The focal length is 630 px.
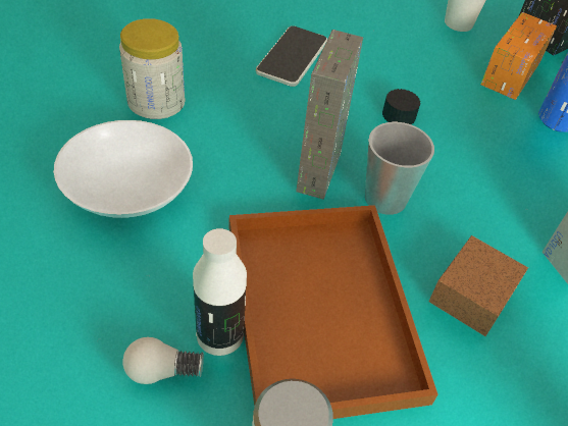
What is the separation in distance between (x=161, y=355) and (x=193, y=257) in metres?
0.16

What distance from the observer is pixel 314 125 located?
2.479ft

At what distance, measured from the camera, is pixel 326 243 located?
0.79 meters

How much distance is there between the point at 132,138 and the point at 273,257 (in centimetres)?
25.9

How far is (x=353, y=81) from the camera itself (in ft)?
2.58

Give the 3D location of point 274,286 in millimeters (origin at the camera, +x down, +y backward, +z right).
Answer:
(87, -739, -10)

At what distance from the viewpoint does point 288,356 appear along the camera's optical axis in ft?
2.23

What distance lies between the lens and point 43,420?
24.37 inches

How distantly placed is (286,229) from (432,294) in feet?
0.65

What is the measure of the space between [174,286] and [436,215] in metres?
0.36

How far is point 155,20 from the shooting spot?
0.88m

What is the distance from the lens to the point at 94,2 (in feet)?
3.61

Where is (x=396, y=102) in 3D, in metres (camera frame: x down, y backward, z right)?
(-0.164, -0.942, 0.167)

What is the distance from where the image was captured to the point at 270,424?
0.51 meters

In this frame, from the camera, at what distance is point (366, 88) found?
100.9 centimetres

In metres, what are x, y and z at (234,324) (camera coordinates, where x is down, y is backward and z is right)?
(0.113, -0.640, -0.050)
